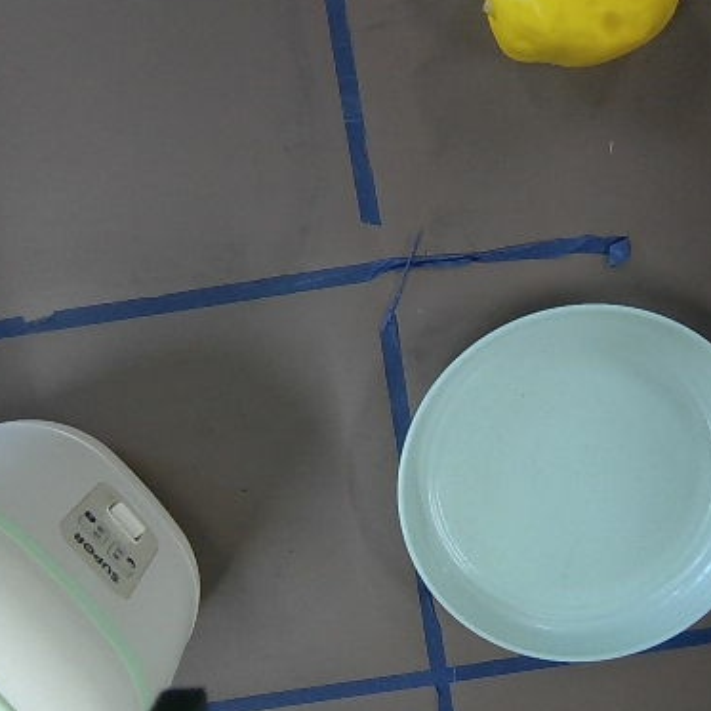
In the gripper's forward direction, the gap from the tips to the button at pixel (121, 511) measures 25.2 cm.
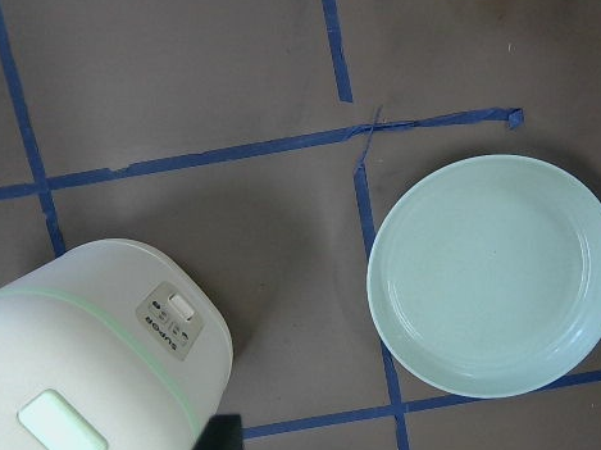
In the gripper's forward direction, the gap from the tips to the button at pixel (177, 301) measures 24.4 cm.
